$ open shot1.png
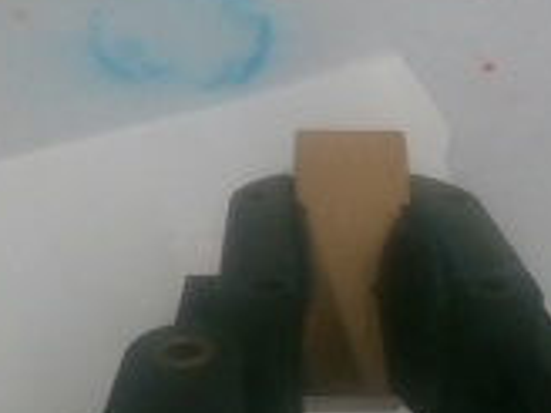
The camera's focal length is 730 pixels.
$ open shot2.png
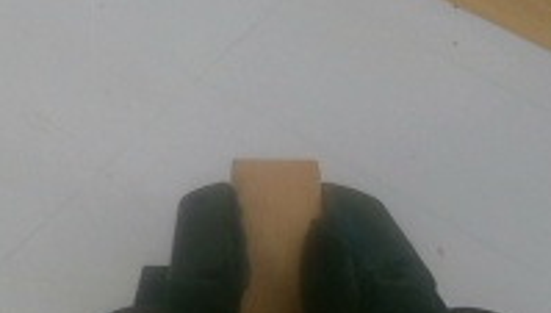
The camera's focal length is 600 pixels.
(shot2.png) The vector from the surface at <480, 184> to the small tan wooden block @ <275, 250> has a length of 8 inches.
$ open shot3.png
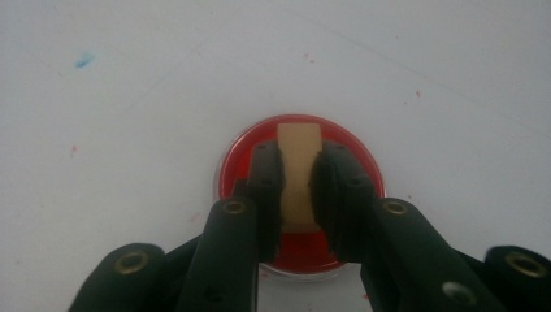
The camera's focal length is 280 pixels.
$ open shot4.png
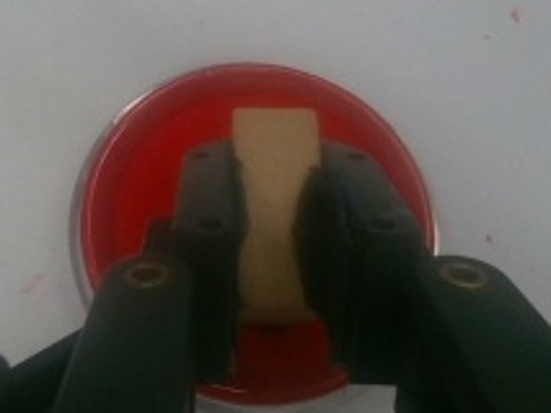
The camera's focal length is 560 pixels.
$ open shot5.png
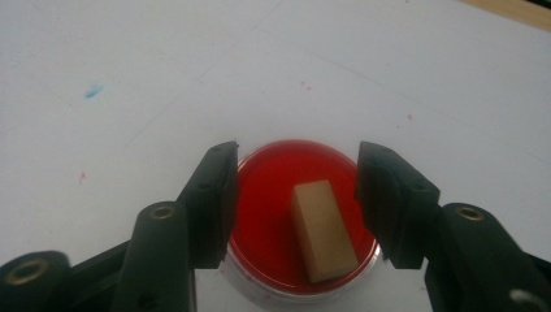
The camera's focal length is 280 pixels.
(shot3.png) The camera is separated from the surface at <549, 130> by 7 inches.
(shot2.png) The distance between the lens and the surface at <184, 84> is 11 inches.
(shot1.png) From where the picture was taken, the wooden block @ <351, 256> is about 4 inches away.
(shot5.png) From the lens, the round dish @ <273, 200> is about 5 inches away.
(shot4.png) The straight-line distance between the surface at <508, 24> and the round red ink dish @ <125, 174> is 5 inches.
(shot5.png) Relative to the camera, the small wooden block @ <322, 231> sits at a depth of 4 inches.
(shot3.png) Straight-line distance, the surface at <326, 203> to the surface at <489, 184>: 5 inches.
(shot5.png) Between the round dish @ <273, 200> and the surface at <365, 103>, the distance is 4 inches.
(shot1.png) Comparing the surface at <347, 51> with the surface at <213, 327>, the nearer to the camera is the surface at <213, 327>.
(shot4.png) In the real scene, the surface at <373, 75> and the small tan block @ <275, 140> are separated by 3 inches, point to point.
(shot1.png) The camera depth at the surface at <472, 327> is 3 inches.
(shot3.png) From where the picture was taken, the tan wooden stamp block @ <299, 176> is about 4 inches away.
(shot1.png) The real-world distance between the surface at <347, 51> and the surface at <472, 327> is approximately 5 inches.
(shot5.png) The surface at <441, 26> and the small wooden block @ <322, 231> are 9 inches apart.
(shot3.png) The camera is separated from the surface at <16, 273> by 5 inches.
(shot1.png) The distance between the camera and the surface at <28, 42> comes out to 8 inches.
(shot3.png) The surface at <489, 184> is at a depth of 6 inches.
